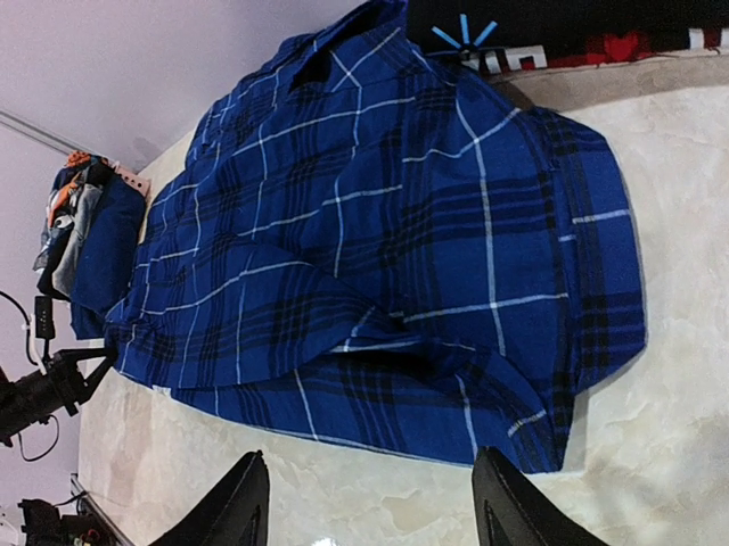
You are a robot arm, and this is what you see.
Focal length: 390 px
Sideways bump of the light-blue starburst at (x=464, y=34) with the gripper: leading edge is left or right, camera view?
right
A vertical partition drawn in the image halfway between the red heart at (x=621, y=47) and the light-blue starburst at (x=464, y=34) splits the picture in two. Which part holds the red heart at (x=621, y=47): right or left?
right
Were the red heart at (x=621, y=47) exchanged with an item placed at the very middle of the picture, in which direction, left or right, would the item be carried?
right
